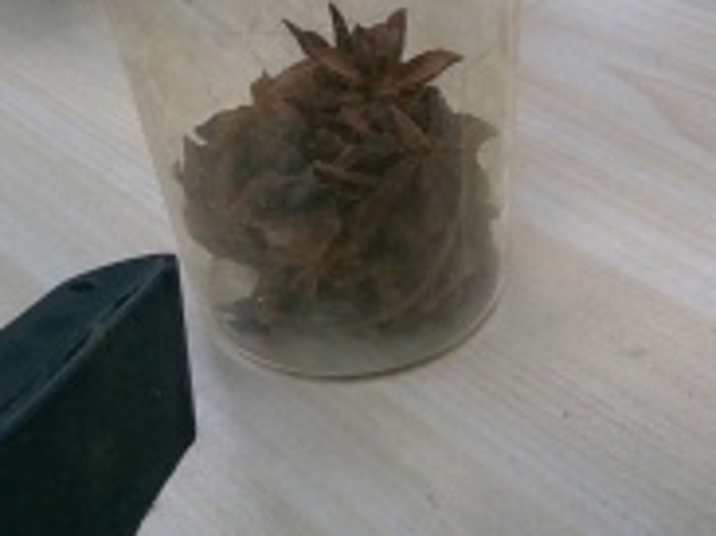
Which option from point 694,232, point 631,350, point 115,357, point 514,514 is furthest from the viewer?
point 694,232

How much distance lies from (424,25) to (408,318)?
5.4 cm

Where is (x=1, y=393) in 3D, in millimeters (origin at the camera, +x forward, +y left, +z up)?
(69, 27, -9)

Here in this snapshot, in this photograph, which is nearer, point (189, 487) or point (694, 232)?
point (189, 487)

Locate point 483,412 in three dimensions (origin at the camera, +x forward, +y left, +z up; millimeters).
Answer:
(153, -23, -26)

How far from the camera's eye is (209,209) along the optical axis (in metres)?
0.142

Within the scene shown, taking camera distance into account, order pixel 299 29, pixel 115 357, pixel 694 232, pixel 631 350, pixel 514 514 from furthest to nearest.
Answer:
pixel 694 232 → pixel 631 350 → pixel 514 514 → pixel 299 29 → pixel 115 357

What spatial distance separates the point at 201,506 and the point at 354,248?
0.050 m

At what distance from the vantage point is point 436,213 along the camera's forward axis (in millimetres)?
140

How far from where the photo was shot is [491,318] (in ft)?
0.555

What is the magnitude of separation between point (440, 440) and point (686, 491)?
4.3 centimetres

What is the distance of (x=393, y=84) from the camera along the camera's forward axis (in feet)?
0.407

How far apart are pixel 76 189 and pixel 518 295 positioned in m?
0.109

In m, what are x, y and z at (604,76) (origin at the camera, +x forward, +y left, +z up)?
(0.230, -0.069, 0.054)

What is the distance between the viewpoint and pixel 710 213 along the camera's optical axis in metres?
0.186

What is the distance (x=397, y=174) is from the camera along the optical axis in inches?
5.24

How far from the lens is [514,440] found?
0.149 metres

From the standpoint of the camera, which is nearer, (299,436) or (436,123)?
(436,123)

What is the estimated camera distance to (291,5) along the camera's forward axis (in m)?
0.115

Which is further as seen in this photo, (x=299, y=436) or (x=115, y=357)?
(x=299, y=436)

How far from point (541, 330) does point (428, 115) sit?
0.057 metres

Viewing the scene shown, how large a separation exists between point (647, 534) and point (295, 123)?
3.36 inches

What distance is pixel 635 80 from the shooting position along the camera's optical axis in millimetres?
226
